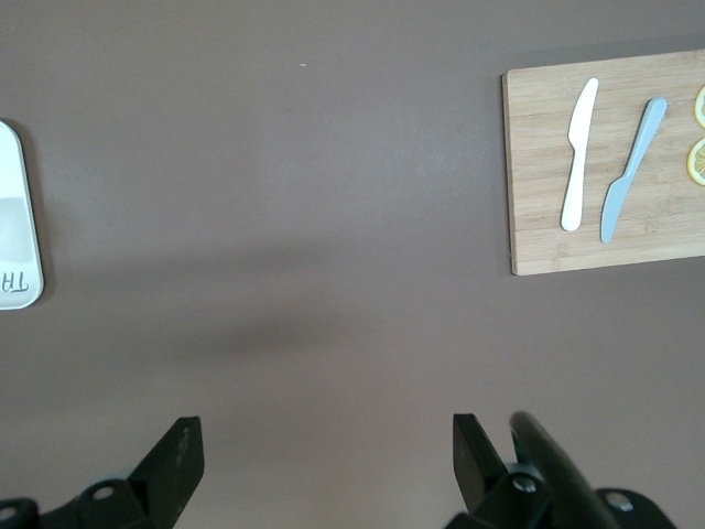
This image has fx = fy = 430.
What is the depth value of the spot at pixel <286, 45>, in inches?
Measured from the camera, the spot at pixel <286, 45> is 18.9 in away.

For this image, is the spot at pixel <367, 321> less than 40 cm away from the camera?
No.

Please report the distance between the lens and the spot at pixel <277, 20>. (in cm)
From the viewpoint of this photo, the spot at pixel <277, 20> is 47.5 cm away.

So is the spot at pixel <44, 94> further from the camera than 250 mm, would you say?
Yes.

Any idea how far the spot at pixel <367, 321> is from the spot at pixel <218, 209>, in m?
distance from the spot at pixel <367, 321> to the spot at pixel <218, 209> is roughly 0.224 m

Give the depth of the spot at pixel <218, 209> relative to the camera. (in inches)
The distance from the camera to the spot at pixel <218, 209> is 19.8 in.

